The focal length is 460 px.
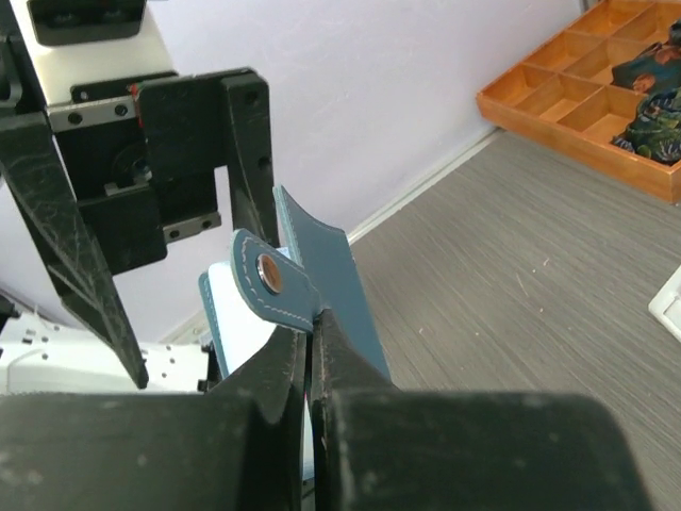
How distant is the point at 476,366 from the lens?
1.658 feet

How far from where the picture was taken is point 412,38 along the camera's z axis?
2.282 feet

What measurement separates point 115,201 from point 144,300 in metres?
0.600

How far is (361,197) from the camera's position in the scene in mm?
816

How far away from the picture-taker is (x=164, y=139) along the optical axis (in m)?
0.219

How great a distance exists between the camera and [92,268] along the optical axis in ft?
0.626

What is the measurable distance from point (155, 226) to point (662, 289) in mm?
426

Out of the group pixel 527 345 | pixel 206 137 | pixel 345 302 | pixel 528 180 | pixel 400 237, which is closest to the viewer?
pixel 345 302

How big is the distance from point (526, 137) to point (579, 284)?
11.15 inches

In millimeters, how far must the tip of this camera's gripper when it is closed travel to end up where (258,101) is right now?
122

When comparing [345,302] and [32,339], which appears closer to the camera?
[345,302]

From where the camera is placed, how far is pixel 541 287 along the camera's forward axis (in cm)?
52.9

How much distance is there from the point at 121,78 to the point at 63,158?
0.046m

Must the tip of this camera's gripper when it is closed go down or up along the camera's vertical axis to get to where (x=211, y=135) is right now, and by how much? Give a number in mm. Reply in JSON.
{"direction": "up", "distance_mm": 81}

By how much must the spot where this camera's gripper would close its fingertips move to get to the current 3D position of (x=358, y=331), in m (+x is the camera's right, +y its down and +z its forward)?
(0.017, 0.008, 0.019)

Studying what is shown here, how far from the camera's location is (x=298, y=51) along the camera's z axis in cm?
64.6

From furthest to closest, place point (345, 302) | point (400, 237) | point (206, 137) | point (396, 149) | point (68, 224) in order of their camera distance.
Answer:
point (396, 149) > point (400, 237) > point (206, 137) > point (68, 224) > point (345, 302)

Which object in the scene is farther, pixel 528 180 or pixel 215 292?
pixel 528 180

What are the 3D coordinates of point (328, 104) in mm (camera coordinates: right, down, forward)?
(-19, -229, 703)

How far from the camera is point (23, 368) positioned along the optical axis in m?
0.396

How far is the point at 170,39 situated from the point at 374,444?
2.157 feet

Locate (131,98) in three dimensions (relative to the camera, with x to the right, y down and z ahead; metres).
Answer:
(-0.096, -0.072, 0.206)

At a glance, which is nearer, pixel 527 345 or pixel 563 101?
pixel 527 345

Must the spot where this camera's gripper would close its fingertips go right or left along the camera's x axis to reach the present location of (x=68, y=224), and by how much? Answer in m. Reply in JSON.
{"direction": "left", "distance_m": 0.104}

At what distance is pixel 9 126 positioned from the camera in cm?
17.0

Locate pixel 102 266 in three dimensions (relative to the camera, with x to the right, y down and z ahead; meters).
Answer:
(-0.103, 0.005, 0.193)
